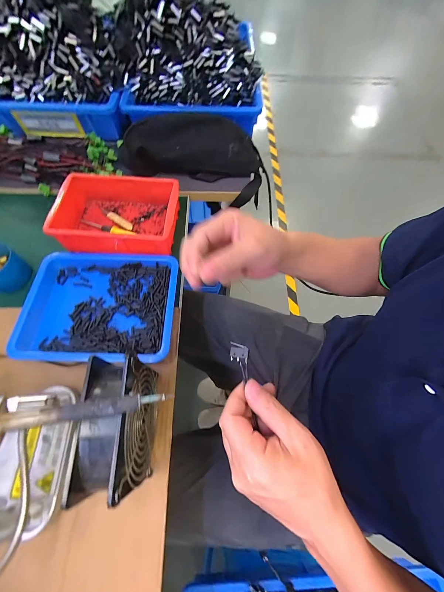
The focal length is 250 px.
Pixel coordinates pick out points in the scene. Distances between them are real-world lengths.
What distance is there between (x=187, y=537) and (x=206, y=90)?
2.701 feet

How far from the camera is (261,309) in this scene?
52.3cm

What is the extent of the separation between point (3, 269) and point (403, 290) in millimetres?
570

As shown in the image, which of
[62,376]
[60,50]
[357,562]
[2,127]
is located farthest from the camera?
[2,127]

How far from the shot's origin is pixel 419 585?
237 millimetres

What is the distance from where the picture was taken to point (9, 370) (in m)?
0.34

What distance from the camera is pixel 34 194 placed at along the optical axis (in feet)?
1.62

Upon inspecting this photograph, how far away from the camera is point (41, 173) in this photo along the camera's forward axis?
1.586 feet

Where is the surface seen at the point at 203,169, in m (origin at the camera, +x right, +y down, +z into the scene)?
(-0.038, -0.255, 0.495)

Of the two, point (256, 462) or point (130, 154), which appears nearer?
point (256, 462)

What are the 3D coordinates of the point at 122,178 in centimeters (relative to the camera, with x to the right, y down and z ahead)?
(-17.5, -20.7, 43.4)

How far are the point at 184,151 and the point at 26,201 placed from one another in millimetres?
328

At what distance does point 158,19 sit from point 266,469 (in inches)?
28.50

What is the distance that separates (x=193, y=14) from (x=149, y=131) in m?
0.23

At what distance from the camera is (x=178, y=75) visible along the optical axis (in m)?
0.52

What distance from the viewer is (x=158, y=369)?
345 millimetres

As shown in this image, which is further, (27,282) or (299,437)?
(27,282)

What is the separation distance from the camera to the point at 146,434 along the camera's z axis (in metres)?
0.27

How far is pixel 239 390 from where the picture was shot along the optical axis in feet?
0.80

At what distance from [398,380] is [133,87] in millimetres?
736

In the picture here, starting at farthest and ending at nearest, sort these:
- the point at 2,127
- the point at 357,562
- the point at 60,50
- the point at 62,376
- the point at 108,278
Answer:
1. the point at 2,127
2. the point at 60,50
3. the point at 108,278
4. the point at 62,376
5. the point at 357,562

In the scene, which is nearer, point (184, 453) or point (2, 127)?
point (184, 453)

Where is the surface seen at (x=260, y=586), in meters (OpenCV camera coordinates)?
(0.062, 0.465, 0.394)
